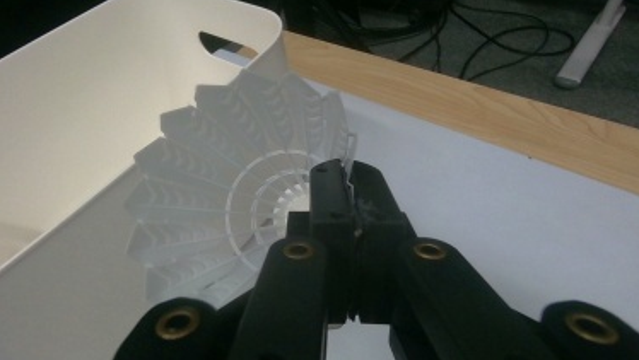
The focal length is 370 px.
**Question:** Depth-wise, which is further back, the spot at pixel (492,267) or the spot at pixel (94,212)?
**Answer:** the spot at pixel (492,267)

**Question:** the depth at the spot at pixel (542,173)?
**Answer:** 12.3 inches

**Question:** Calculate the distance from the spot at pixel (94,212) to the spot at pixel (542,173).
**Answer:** 12.7 inches

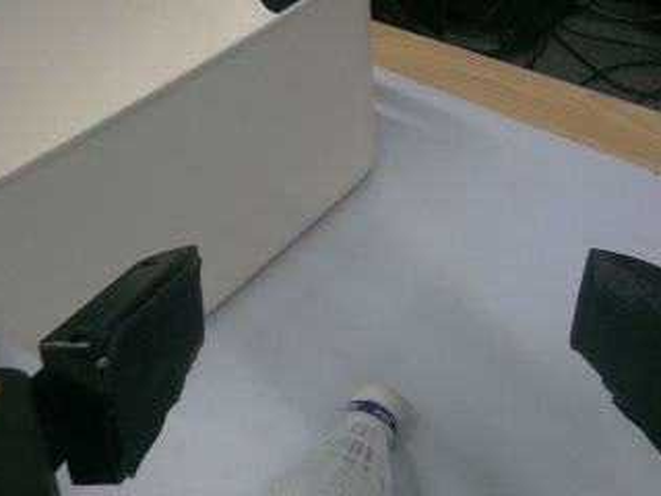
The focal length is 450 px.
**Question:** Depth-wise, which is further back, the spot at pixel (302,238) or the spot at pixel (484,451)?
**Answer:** the spot at pixel (302,238)

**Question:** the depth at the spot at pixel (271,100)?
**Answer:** 8.4 inches

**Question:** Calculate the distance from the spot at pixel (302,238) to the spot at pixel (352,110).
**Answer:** 3.5 inches

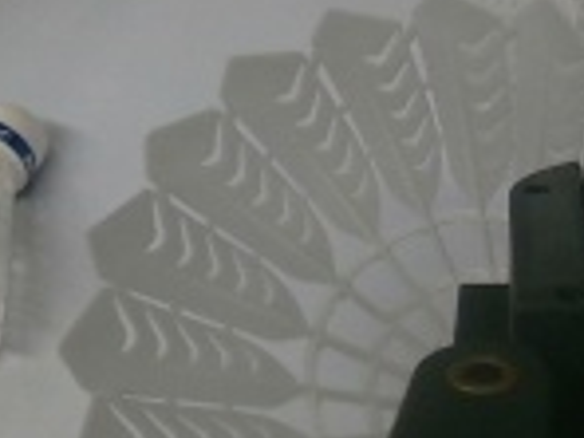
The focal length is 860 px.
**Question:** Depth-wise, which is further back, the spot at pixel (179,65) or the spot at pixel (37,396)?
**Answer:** the spot at pixel (179,65)

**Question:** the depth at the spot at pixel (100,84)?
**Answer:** 12.4 inches

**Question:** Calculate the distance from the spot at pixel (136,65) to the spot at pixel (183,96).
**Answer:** 1.1 inches

